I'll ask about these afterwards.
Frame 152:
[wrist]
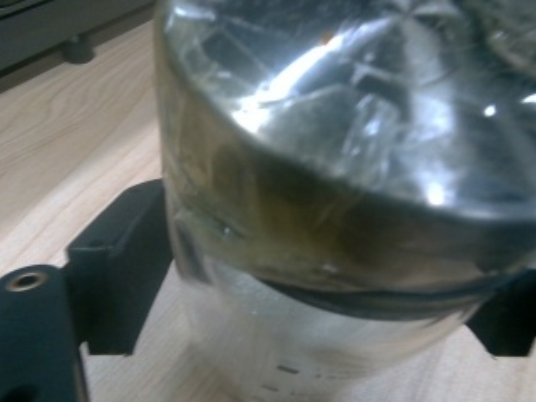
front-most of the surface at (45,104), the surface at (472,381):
The surface at (472,381).
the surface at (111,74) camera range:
169 mm.
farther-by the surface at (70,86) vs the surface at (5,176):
32 mm.
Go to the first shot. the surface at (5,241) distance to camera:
115 mm.
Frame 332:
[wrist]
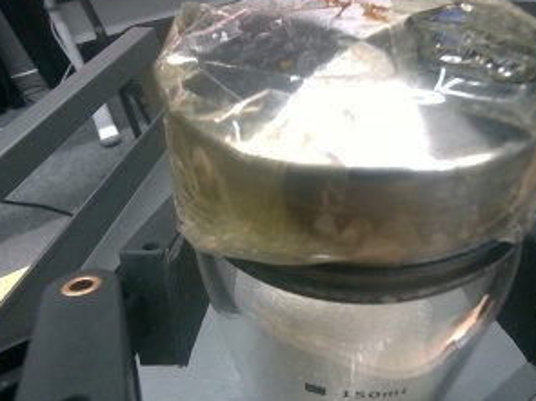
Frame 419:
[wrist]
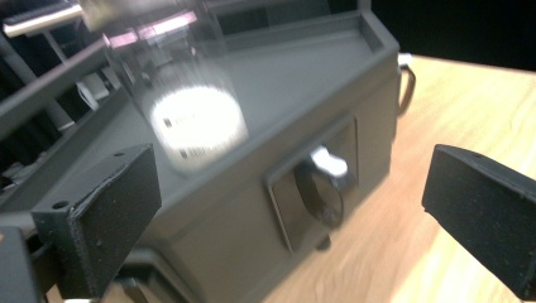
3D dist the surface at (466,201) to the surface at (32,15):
2224 mm.
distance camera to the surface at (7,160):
2084 mm.
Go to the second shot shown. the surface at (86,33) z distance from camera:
1979 mm.
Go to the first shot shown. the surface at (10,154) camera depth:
135 mm.
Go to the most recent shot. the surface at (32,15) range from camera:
1583 mm.
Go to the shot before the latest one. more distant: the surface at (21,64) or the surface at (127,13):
The surface at (21,64).
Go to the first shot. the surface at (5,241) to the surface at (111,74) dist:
91 mm.
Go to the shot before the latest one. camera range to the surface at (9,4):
2001 mm.
